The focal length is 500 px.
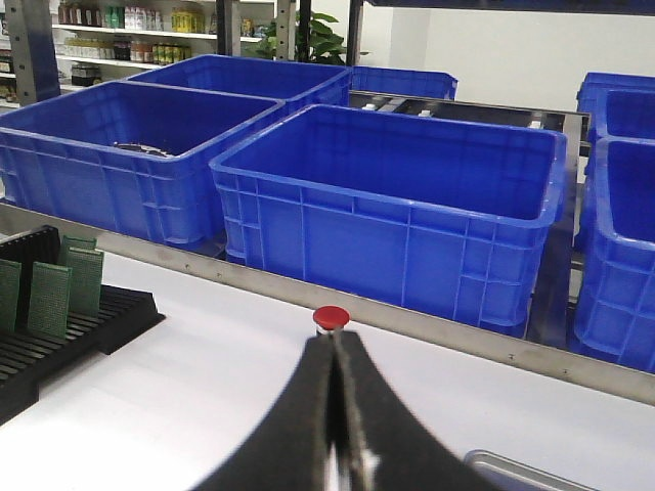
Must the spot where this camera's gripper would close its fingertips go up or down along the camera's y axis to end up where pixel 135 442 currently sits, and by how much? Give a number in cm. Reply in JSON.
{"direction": "down", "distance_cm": 15.4}

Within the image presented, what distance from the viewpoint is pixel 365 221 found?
0.598m

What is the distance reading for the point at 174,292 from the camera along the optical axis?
709mm

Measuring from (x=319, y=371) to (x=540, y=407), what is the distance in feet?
1.660

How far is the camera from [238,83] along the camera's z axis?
1312mm

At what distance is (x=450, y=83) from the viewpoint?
2.166m

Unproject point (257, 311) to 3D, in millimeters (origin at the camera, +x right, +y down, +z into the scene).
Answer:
(-89, 103, 670)

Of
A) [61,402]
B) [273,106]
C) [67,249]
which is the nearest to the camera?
[61,402]

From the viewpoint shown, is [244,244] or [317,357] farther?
[244,244]

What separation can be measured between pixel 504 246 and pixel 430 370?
162 millimetres

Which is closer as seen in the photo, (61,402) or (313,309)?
(61,402)

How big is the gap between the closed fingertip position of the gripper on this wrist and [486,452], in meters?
0.394

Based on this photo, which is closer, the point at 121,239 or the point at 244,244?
the point at 244,244

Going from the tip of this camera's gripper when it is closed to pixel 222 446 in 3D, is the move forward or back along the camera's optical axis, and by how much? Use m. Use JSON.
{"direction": "forward", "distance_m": 0.338}

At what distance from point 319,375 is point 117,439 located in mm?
438

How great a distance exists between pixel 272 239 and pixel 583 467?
42.6cm

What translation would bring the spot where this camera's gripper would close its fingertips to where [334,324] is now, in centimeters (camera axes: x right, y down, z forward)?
(0.7, 6.1, 39.7)

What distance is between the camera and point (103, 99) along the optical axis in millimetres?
1056

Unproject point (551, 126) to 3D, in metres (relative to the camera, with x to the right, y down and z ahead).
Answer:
(0.598, -0.284, 1.341)

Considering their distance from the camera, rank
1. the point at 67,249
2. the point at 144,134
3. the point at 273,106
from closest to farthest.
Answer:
1. the point at 67,249
2. the point at 273,106
3. the point at 144,134

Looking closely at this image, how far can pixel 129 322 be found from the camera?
0.597m

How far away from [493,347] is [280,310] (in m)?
0.271

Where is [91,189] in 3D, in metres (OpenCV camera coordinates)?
(-0.359, -0.068, 0.783)

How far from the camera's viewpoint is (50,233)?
2.172 feet

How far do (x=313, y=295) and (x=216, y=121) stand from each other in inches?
19.31

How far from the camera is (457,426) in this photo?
0.491 metres

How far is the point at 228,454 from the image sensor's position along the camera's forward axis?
0.446 metres
